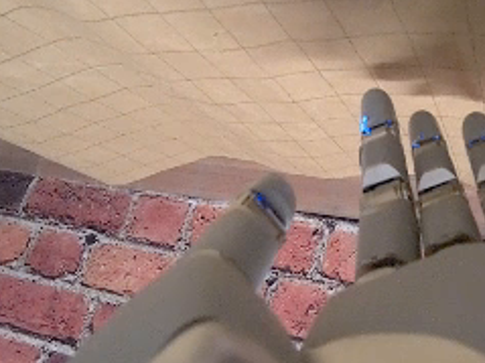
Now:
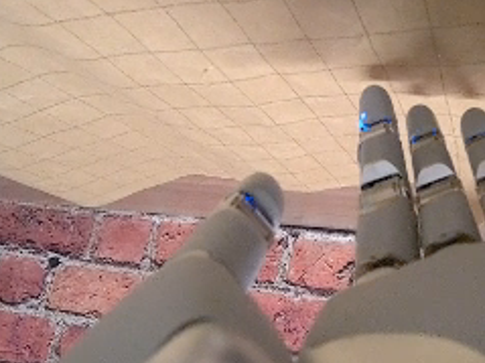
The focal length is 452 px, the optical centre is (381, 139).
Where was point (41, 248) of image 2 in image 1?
[79, 224]
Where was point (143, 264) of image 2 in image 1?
[177, 246]
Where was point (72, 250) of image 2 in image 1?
[108, 228]
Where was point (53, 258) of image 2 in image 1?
[90, 235]
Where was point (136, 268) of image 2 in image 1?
[171, 250]
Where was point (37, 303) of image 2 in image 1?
[73, 278]
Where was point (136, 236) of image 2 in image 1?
[172, 217]
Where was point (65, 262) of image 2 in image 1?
[102, 240]
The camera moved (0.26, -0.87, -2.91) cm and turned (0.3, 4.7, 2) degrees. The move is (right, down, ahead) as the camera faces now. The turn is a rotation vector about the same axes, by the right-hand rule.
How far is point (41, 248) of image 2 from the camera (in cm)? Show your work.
In image 1: (79, 224)
Lens distortion: small, but non-square pixels can throw off triangulation
Estimated depth ~ 64.2 cm
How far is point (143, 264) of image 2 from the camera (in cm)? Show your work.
In image 1: (177, 246)
Lens distortion: small, but non-square pixels can throw off triangulation
Estimated depth ~ 60.4 cm
